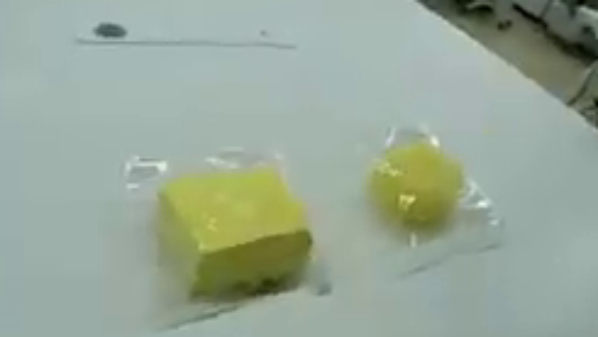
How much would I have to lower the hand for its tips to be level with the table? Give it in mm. The tips are 164 mm up.
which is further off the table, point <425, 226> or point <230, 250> Point <230, 250> is higher.
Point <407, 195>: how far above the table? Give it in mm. Its height is 28 mm.
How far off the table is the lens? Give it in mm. It's 265 mm up.
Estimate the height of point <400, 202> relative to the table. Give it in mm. It's 20 mm up.
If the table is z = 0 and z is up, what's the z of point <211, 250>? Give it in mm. It's 39 mm up.
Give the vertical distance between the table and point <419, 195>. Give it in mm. Its height is 31 mm.
